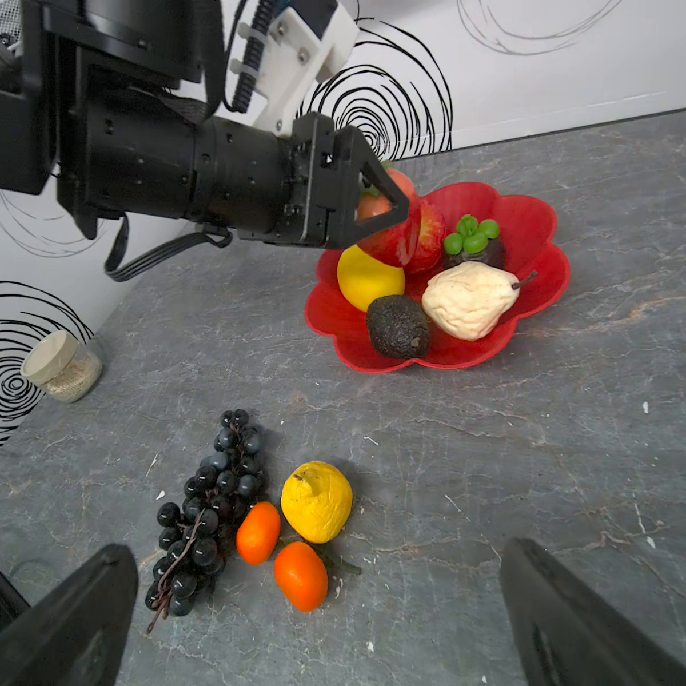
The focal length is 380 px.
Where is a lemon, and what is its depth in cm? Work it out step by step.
Location: (316, 498)
Endpoints: (291, 474), (343, 526)
Size in the image = √((343 − 291)² + (526 − 474)²) = 74 px
Physical size ≈ 5.5 cm
Depth = focal length × physical size / size in the image = 380 × 5.5 / 74 = 28.2 cm
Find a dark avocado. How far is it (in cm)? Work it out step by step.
Location: (396, 318)
Endpoints: (398, 295), (398, 358)
Size in the image = 358 − 295 = 63 px
Physical size ≈ 5.5 cm
Depth = focal length × physical size / size in the image = 380 × 5.5 / 63 = 33.2 cm
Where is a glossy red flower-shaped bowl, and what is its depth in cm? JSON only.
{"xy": [526, 218], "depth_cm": 38.4}
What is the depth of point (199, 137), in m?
0.196
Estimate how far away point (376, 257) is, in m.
0.375
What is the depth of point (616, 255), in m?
0.364
